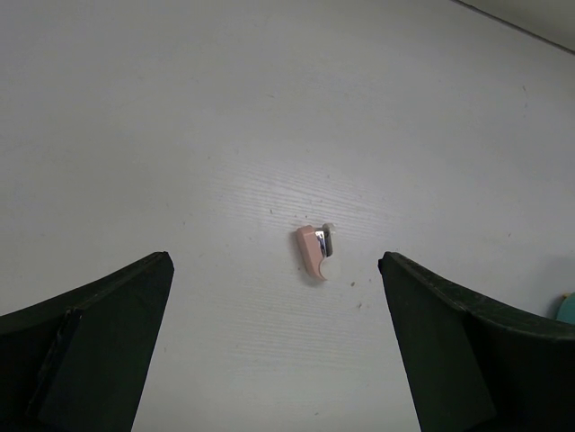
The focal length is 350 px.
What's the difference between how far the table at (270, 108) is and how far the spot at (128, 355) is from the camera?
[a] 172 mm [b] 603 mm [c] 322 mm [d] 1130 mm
c
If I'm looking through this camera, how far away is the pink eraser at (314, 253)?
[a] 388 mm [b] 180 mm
a
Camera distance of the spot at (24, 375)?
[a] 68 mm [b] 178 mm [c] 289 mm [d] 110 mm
a
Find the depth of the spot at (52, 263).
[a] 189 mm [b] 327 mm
b
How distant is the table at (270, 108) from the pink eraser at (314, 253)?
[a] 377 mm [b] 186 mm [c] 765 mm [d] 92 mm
b
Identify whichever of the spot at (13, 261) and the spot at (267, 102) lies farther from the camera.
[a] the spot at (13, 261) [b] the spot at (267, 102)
b
